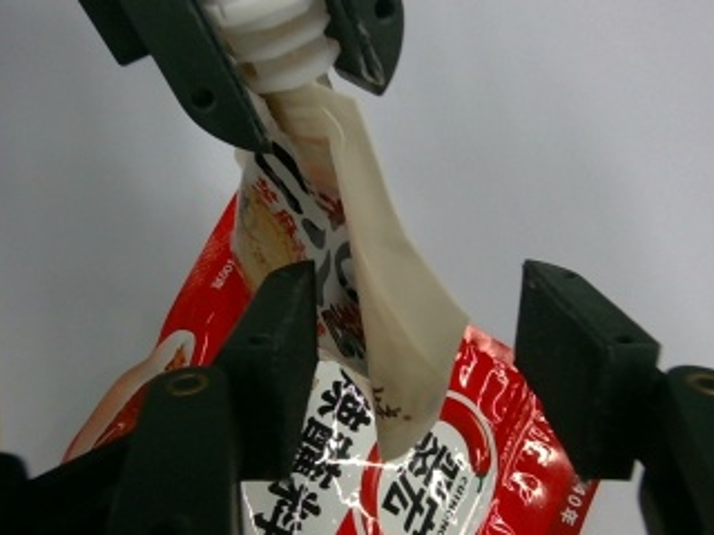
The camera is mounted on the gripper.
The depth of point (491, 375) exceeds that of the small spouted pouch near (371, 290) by 16.3 centimeters.
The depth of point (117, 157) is 25.5 centimeters.
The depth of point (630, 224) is 28.6 centimeters.
